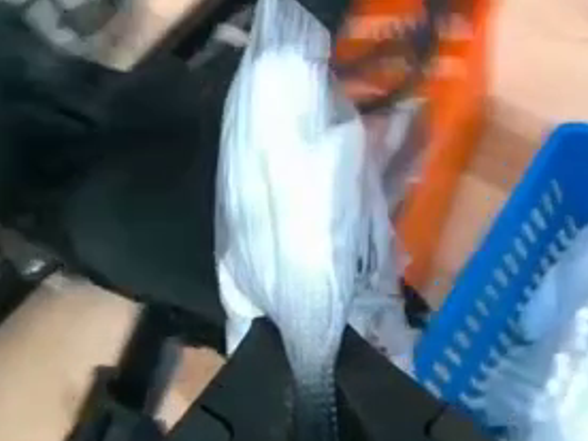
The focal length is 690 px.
### The point at (152, 361) — depth? Roughly is fine.
I'd estimate 21 cm.

### Camera distance of the point at (73, 139)? Roughly is fine.
Around 17 cm.

### Is the point at (299, 297) more distant from the camera than 5.8 cm? Return a boolean.
true

### ok so the point at (229, 226) and the point at (131, 137), which one is further away from the camera in this shot
The point at (131, 137) is the farther one.

### camera distance: the point at (488, 113) less than the point at (39, 148)? Return a boolean.
false

### What distance is there between the point at (488, 113) and the point at (229, 226)? Roughly is fine.
Around 28 cm.

### Between the point at (152, 361) and the point at (131, 137), what's the distance? Roughly is fine.
My estimate is 8 cm.

